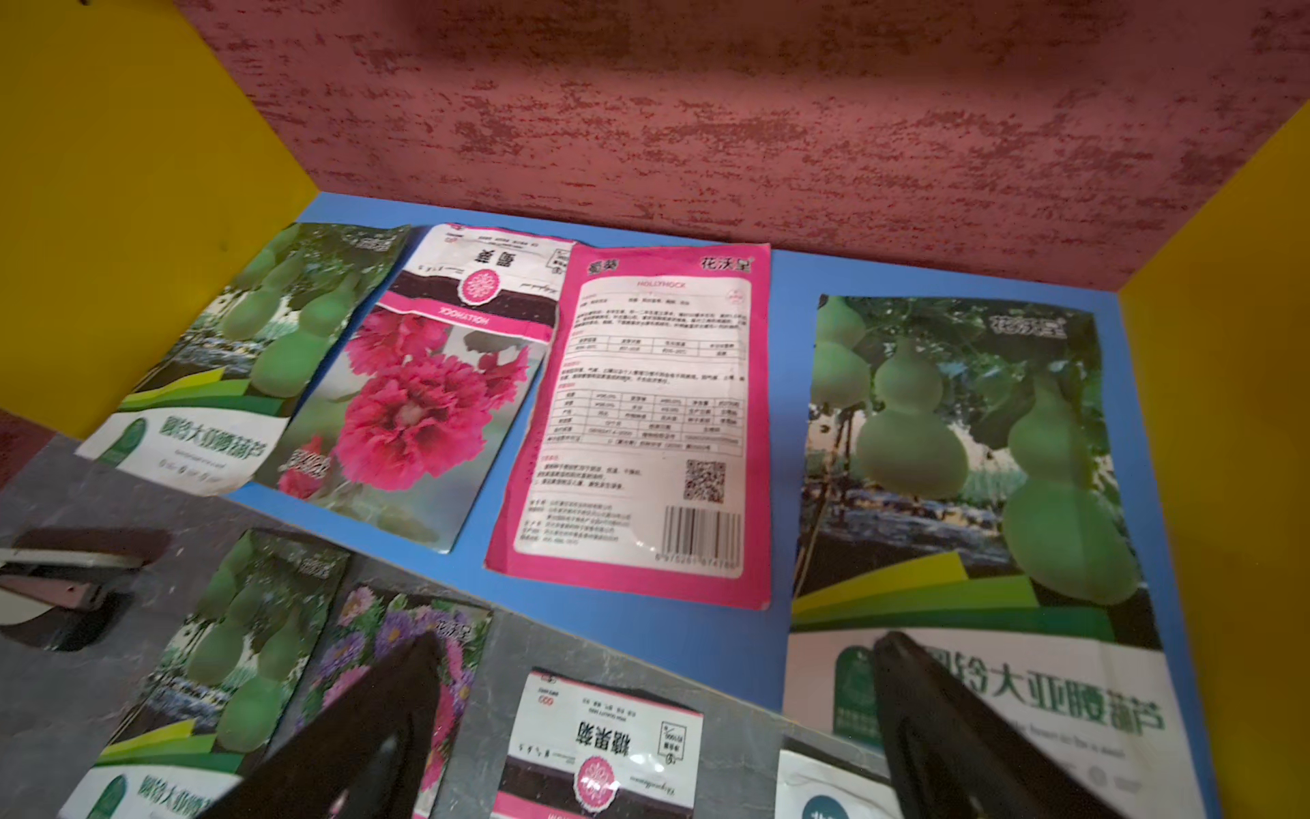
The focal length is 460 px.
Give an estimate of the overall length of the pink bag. 0.167 m
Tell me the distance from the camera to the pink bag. 0.205 m
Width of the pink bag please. 0.107 m
